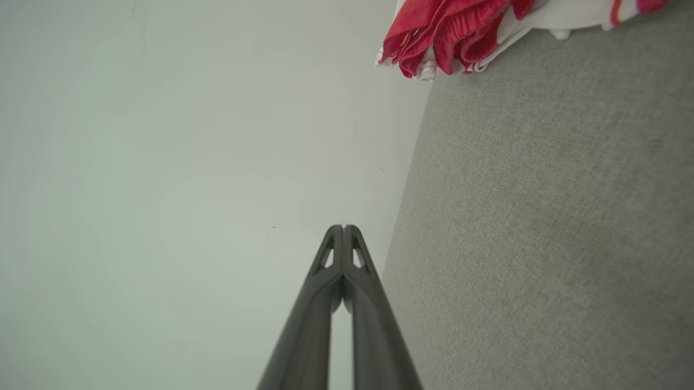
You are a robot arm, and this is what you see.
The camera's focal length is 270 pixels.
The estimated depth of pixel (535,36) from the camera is 16.6 cm.
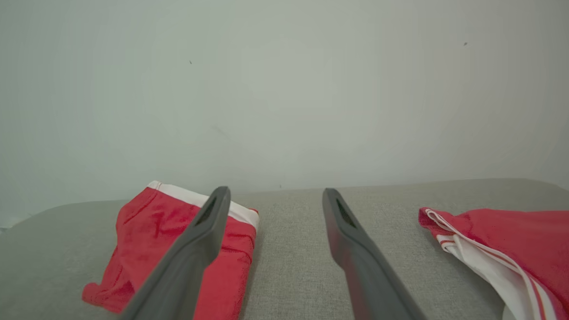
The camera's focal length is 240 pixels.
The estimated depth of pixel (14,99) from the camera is 67.2 cm.
